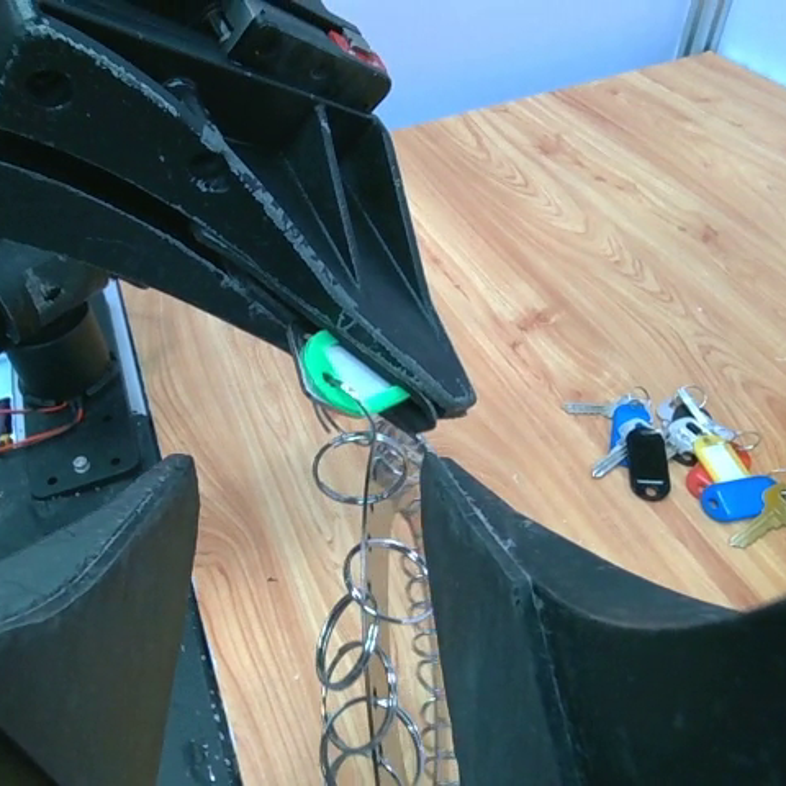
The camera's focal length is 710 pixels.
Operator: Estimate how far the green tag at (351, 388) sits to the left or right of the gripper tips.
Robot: 14 mm right
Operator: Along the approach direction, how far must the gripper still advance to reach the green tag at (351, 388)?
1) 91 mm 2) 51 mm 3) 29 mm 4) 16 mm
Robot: 4
